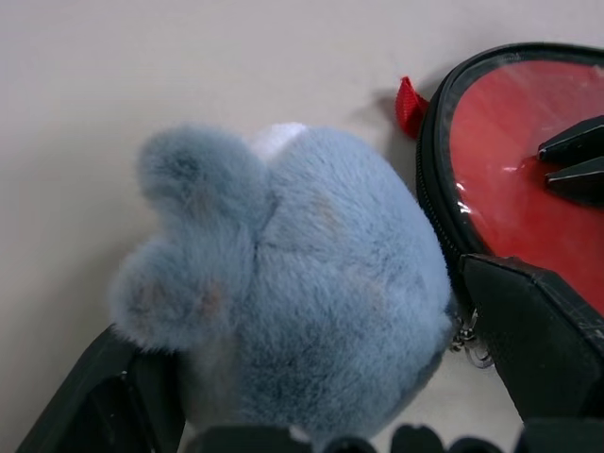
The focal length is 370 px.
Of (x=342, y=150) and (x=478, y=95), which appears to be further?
(x=478, y=95)

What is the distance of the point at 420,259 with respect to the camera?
0.256ft

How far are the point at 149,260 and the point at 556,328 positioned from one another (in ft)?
0.24

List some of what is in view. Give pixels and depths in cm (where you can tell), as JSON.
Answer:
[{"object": "clear glossy panel", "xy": [529, 160]}, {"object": "grey-blue plush toy", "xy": [302, 284], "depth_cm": 6.4}]

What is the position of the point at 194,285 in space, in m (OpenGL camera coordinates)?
(-0.017, -0.009, -0.060)

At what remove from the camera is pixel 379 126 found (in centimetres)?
15.8

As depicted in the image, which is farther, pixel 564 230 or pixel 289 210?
pixel 564 230

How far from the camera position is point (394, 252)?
0.07m

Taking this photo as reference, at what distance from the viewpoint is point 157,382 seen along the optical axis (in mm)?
67

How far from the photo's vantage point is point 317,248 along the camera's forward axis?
0.07m

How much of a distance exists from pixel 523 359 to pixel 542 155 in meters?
0.11

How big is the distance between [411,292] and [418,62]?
143 mm

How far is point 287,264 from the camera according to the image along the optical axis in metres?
0.07

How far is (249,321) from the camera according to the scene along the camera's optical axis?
6.4 centimetres

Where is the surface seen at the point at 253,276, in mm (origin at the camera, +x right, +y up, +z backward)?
(-8, -8, -64)

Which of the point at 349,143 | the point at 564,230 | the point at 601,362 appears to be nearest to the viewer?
the point at 601,362

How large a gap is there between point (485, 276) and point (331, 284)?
0.156ft

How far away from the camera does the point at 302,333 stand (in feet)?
0.21
